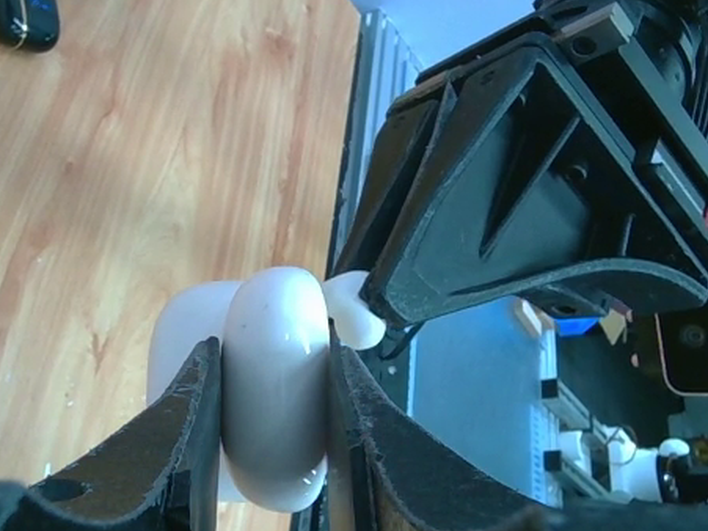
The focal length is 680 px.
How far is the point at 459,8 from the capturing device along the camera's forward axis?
839 mm

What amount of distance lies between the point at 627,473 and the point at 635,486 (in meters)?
0.023

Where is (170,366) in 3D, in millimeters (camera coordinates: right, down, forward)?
(-44, 24, 159)

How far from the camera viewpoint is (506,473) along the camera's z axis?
0.871 meters

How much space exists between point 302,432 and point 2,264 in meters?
0.281

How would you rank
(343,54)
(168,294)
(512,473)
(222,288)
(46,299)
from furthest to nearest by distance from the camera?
(512,473) → (343,54) → (168,294) → (46,299) → (222,288)

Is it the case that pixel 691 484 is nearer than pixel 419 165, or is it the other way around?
pixel 419 165

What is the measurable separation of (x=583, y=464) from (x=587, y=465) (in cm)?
1.9

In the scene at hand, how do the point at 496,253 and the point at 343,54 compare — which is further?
the point at 343,54

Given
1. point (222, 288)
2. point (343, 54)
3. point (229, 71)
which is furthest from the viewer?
point (343, 54)

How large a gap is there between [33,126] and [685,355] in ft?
1.152

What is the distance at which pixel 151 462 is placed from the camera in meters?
0.083

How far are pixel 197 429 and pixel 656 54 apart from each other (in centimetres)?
19.3

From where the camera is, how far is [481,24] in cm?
86.4

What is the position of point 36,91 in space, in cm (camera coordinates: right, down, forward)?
(-19.0, -10.4, 38.9)

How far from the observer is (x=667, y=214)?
0.208 meters

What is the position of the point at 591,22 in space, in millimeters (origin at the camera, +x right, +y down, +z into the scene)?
(59, -61, 179)

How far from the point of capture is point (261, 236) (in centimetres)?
54.7

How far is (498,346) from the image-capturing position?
931 millimetres

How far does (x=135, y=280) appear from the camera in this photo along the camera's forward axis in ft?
1.396

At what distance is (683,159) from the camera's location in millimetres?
207

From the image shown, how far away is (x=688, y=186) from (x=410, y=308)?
0.340ft

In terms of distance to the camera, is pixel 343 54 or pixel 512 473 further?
pixel 512 473
